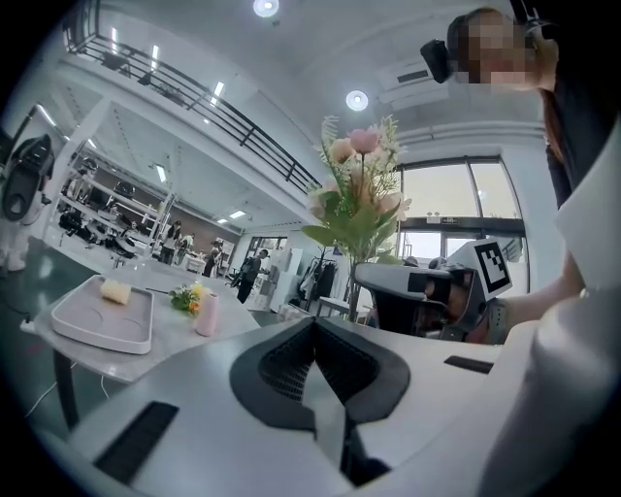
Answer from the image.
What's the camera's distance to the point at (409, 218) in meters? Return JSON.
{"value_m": 2.62}
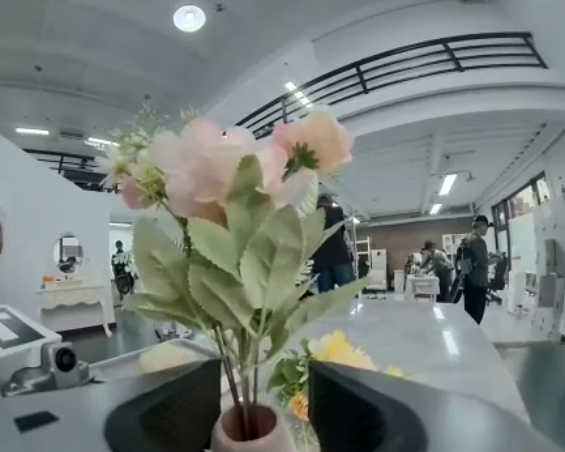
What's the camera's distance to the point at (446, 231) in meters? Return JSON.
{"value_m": 4.48}
